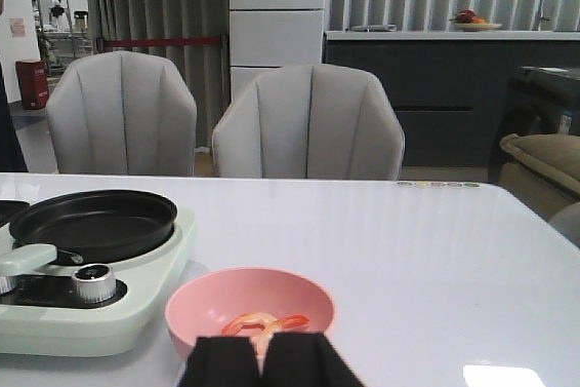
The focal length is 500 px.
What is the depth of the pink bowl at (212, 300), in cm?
41.0
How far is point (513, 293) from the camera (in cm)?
53.5
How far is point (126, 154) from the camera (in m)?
1.818
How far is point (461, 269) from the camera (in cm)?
58.5
